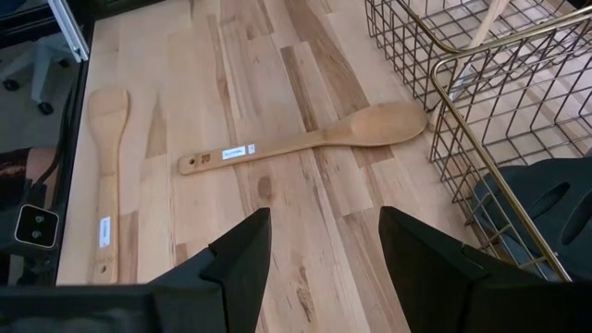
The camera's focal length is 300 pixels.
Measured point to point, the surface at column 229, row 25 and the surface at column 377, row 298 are 46.4cm apart.
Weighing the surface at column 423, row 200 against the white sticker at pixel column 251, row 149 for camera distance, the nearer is the surface at column 423, row 200.
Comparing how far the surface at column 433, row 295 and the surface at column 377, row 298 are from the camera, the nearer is the surface at column 433, row 295.
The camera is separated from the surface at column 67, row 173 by 39.1cm.
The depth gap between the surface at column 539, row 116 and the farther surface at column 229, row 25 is 15.8cm.
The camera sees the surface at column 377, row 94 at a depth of 38.9cm.
